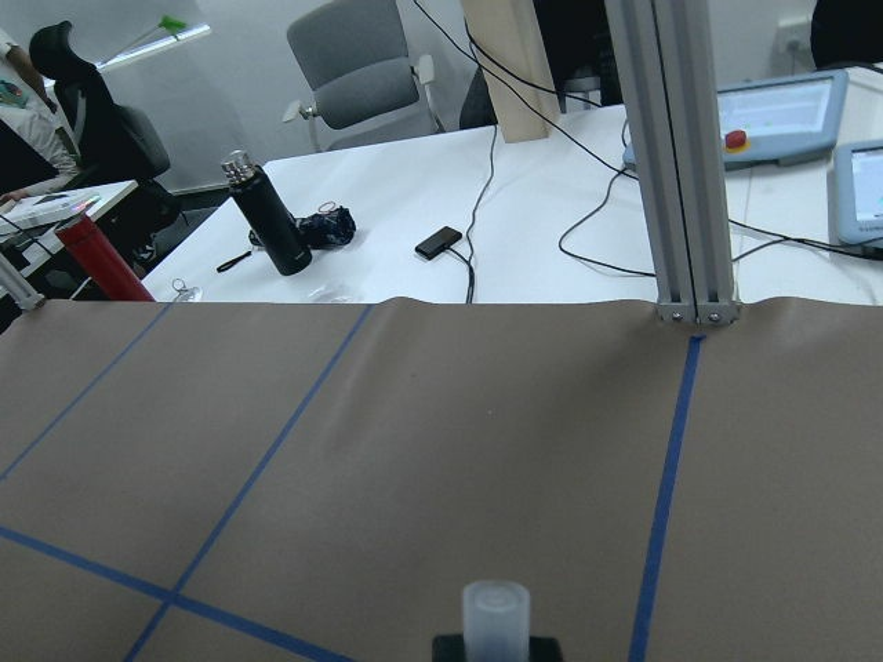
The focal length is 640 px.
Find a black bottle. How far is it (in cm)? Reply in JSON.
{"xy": [253, 192], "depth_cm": 107.4}
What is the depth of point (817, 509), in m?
0.433
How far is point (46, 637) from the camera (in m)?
0.587
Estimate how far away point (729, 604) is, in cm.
40.8
